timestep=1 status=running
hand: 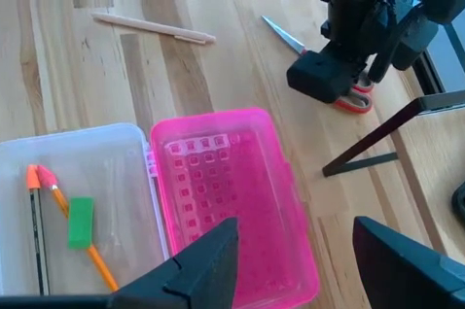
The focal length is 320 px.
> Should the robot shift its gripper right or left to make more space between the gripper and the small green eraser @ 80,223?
right
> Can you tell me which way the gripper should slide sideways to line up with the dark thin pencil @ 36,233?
left
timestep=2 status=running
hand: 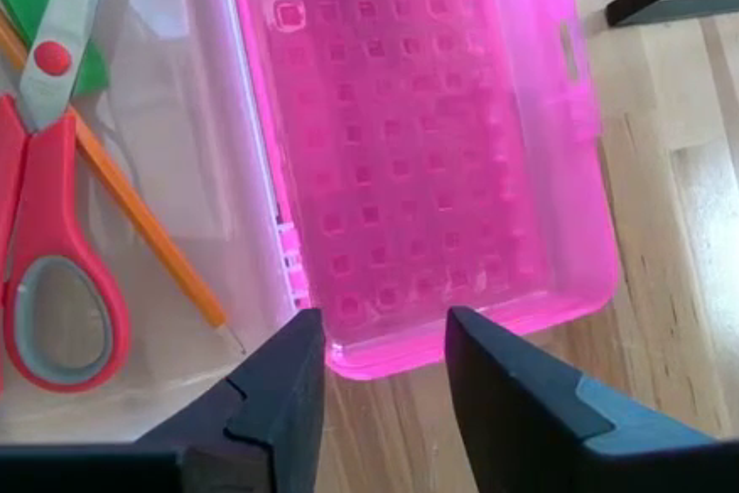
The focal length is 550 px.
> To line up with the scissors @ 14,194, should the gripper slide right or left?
left
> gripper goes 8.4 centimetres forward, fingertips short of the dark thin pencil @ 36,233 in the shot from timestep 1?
yes
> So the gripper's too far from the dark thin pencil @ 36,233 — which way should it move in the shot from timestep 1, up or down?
down
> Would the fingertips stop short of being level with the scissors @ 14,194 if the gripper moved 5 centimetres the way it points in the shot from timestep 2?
yes
